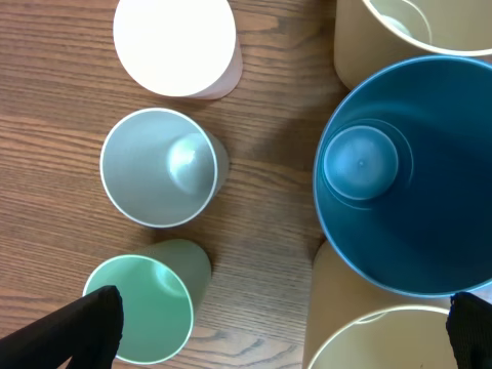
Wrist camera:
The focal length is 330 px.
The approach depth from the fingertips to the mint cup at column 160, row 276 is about 16.5 centimetres.
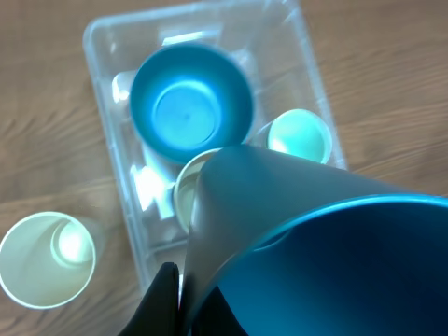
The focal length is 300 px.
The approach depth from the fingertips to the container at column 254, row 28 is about 41.2 centimetres.
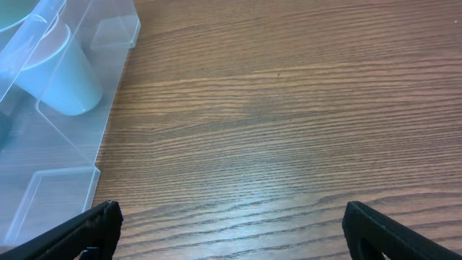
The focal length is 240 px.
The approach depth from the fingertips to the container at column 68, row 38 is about 14.7 centimetres.
